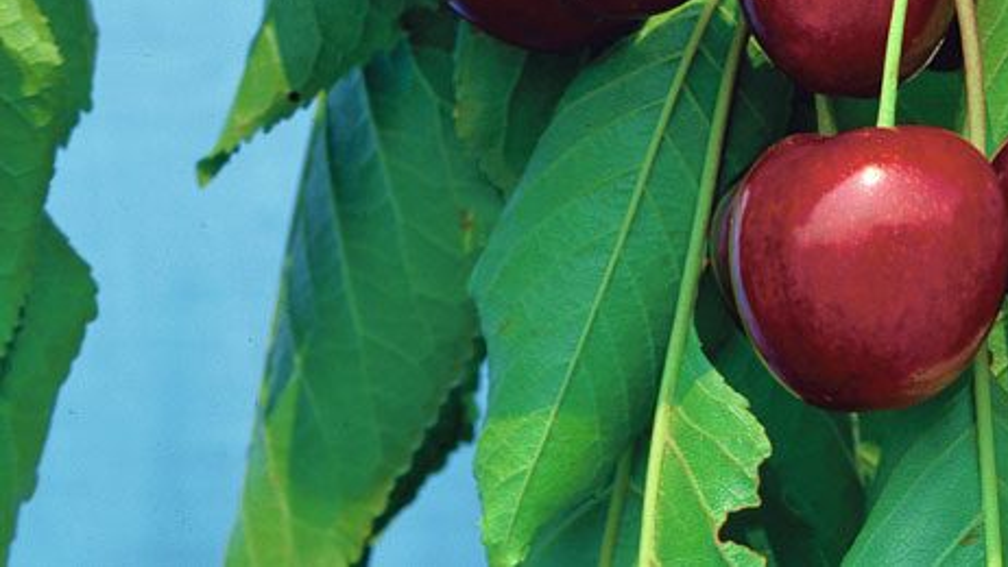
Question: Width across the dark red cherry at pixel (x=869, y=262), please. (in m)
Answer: 0.025

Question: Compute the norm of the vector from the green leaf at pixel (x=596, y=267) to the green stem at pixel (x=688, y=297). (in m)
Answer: 0.010

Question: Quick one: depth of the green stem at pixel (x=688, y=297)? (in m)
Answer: 0.295

